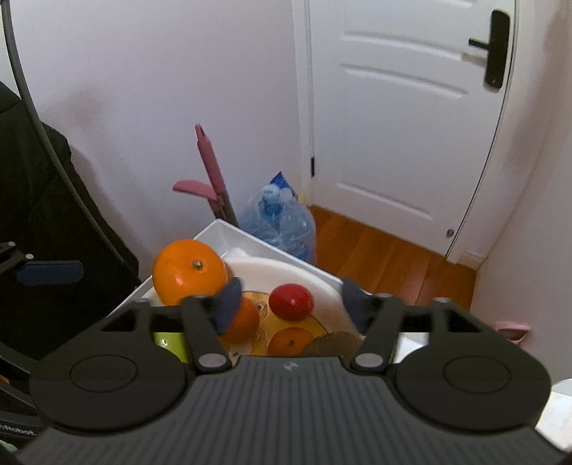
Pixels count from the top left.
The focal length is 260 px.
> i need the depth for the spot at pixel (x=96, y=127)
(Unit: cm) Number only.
47.3
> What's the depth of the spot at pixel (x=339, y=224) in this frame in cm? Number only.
139.8
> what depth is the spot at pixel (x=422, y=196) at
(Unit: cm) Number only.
106.0
